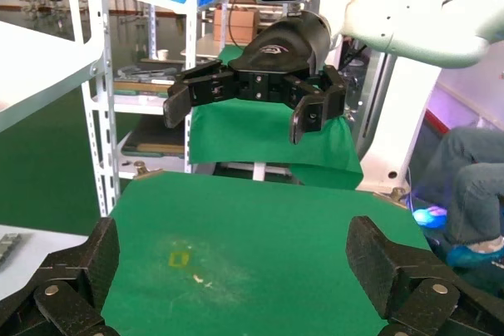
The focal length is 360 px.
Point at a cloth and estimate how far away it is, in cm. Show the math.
Location: (238, 126)
Endpoints: (191, 124), (357, 157)
Size in the image = √((357 − 191)² + (157 − 124)²) = 169 px
Real size ≈ 61.9 cm
Depth = focal length × real size / size in the image = 360 × 61.9 / 169 = 131.9 cm
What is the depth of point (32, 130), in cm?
287.6
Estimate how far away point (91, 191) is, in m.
2.223
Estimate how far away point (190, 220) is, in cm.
67.2
